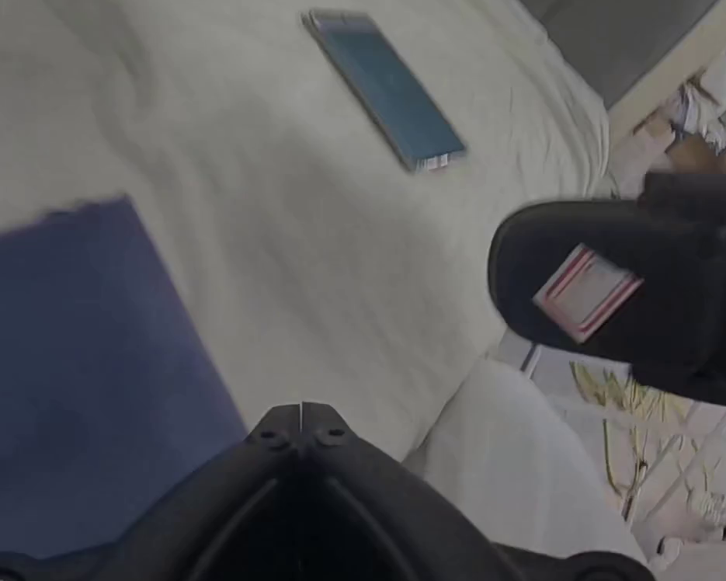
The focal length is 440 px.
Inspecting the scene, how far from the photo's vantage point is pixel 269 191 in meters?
0.228

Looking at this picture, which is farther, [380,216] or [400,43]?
[400,43]

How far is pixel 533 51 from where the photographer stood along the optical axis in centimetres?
51.0

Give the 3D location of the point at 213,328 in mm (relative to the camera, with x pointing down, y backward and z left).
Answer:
(17, -183, 64)

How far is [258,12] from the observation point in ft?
0.941

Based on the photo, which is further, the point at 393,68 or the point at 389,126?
the point at 393,68

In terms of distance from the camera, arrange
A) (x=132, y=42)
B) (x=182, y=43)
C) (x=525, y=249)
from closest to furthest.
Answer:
(x=525, y=249) < (x=132, y=42) < (x=182, y=43)

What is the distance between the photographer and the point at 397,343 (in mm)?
242

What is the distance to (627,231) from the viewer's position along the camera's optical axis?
95mm

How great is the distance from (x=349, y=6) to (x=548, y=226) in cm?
35.4

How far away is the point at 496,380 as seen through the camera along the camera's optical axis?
0.918ft

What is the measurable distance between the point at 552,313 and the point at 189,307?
0.141 metres

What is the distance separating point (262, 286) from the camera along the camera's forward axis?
20.4cm

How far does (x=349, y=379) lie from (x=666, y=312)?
149 millimetres

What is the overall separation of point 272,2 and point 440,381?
312 millimetres

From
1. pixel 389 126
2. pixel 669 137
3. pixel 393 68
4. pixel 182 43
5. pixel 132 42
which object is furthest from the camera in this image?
pixel 669 137

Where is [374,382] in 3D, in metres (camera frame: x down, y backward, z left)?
(0.047, -0.224, -0.007)

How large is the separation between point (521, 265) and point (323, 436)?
6.5cm

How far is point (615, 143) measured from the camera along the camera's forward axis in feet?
1.982

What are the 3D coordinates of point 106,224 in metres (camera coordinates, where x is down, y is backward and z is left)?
(-0.025, -0.161, 0.106)

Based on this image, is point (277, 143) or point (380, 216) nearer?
point (277, 143)

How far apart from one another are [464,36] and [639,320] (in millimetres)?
464

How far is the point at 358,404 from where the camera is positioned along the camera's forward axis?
0.700 feet
